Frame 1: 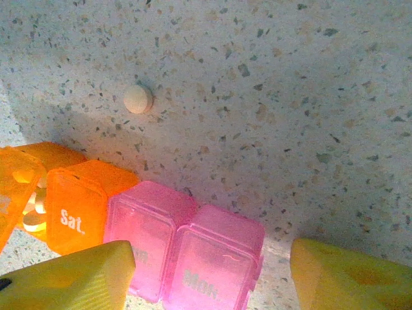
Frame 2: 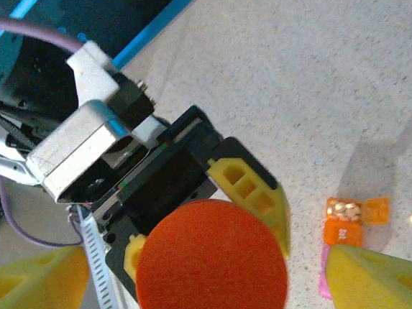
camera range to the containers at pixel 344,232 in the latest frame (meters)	0.324
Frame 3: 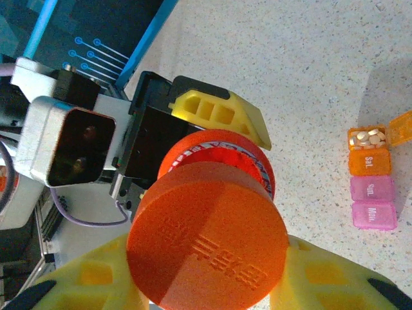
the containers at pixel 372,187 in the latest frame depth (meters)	0.273
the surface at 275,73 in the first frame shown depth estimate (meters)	0.084
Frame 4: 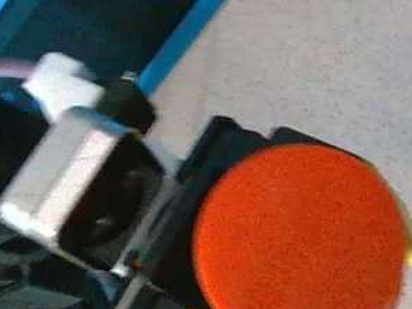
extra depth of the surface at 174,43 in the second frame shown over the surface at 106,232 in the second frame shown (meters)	0.439
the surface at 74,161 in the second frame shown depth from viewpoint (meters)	0.110
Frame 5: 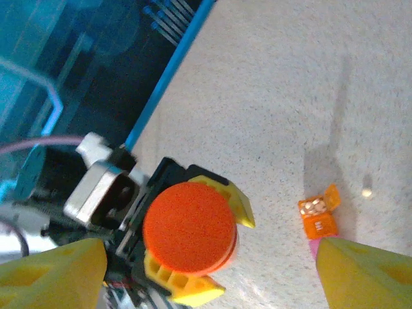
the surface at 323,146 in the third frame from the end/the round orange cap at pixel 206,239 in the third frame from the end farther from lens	surface at 323,146 in the third frame from the end
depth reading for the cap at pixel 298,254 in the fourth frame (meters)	0.128
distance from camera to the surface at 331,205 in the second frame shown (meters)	0.340
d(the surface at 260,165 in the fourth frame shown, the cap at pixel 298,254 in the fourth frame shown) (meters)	0.024
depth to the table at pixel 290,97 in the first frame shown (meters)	0.084
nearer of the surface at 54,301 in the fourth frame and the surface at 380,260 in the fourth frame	surface at 380,260 in the fourth frame
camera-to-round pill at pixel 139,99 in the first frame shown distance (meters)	0.099
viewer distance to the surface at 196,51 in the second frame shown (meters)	0.568
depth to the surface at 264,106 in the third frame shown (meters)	0.401
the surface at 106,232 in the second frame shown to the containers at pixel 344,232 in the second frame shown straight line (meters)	0.270
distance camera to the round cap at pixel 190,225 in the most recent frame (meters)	0.138
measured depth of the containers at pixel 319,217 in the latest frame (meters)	0.350
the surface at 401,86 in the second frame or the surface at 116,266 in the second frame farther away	surface at 401,86 in the second frame
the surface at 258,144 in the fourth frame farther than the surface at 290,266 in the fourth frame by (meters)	0.088
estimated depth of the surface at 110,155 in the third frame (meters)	0.180
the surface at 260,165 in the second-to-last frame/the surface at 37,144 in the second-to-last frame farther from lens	surface at 37,144 in the second-to-last frame
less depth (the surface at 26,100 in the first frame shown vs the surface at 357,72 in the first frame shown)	surface at 357,72 in the first frame shown
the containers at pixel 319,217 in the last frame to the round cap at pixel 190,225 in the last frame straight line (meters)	0.273
